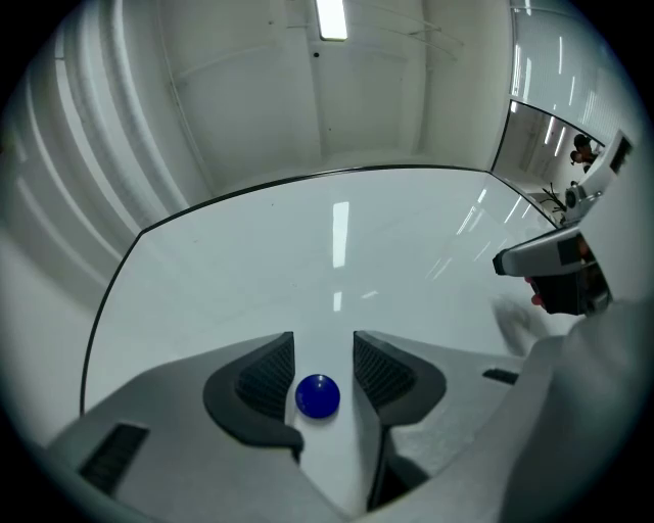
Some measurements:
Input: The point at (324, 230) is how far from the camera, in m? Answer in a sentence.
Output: The depth of the point at (324, 230) is 0.205 m.
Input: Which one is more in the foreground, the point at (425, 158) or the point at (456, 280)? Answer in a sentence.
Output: Comparing the point at (425, 158) with the point at (456, 280), the nearer to the camera is the point at (456, 280).
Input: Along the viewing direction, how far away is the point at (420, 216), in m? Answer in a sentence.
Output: The z-distance from the camera to the point at (420, 216) is 0.215 m.
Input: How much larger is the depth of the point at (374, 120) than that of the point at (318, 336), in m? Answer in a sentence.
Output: Taking the point at (318, 336) as the reference, the point at (374, 120) is farther away by 1.402 m.
